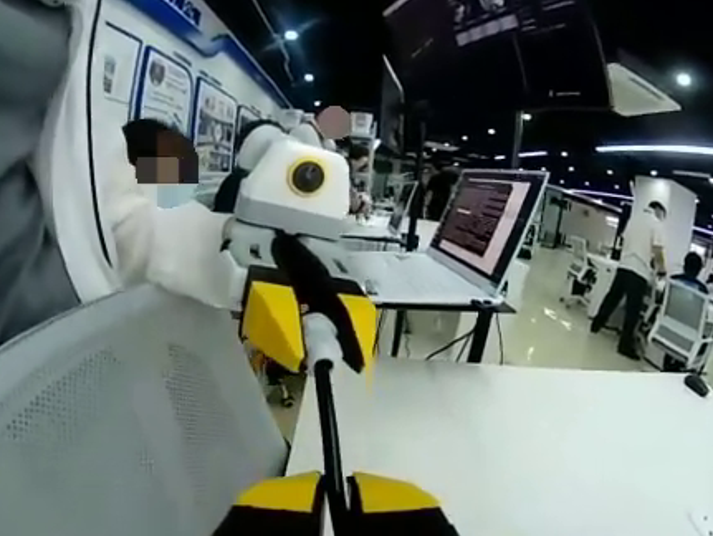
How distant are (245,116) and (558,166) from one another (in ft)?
14.403

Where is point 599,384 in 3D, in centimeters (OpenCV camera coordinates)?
(53.2, 22.8, 59.1)

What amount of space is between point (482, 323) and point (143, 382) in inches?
26.68

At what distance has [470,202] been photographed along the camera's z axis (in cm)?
74.9

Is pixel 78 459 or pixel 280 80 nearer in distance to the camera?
pixel 78 459

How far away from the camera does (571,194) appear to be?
4.579 m

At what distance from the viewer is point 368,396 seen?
50.4 centimetres

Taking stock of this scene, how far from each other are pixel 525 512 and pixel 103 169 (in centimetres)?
56.8

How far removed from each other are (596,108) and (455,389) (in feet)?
1.680

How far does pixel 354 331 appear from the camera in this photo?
6.50 inches

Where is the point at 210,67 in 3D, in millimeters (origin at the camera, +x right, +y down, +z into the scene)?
(-1158, -1721, 2381)

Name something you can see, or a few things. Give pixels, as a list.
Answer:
- black cable (328,419)

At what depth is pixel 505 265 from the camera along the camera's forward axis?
1.836 feet

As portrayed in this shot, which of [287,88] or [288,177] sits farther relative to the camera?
[287,88]

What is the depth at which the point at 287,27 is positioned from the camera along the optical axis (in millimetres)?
3111

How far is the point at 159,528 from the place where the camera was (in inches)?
6.86

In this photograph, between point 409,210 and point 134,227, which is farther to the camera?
point 409,210

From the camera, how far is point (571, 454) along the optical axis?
38.4 centimetres
